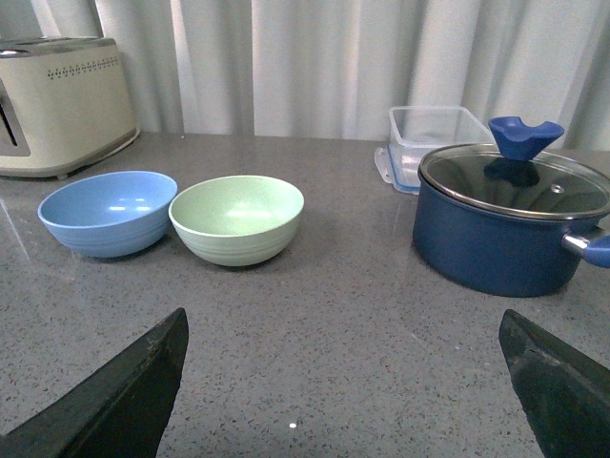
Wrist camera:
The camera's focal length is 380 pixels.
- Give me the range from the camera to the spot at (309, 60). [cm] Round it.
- About 70cm.
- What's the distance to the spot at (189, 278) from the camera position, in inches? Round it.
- About 14in.
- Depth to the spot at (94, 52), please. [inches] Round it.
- About 24in.
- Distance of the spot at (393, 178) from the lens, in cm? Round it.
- About 56cm.
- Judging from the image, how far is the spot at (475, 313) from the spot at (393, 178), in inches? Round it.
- About 11in.
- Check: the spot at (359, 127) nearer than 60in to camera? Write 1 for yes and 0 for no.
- 1
